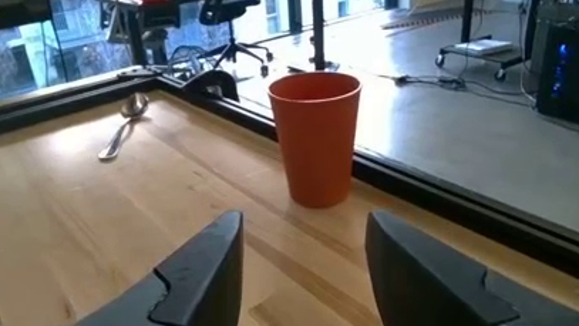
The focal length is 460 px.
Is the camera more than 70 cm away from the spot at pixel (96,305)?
No.
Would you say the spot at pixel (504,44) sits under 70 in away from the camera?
No.
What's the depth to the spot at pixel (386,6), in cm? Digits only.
540.6
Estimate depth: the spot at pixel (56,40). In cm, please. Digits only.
321.2
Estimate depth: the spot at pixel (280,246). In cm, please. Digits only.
36.9
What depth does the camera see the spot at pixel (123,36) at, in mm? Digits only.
2744
